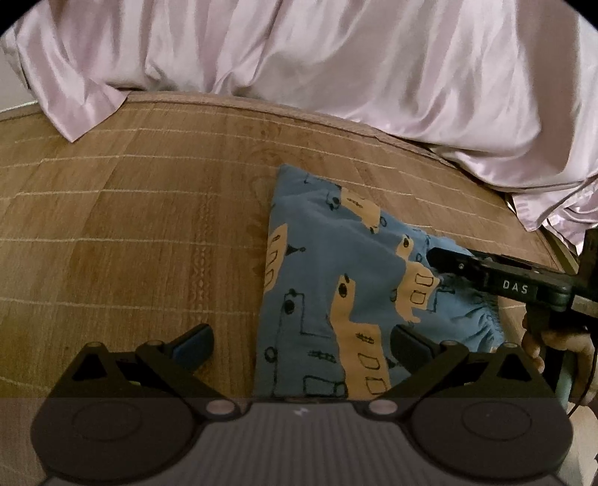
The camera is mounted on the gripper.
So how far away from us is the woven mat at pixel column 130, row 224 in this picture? Roughly 200 mm.
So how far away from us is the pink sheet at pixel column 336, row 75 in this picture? Roughly 402 mm.
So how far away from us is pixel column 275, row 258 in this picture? Roughly 192 mm.
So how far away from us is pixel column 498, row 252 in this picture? Roughly 374 mm.
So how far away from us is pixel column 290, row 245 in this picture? Roughly 195 mm.
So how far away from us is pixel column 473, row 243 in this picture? Roughly 358 mm.
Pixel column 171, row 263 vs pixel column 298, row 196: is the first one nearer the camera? Yep.
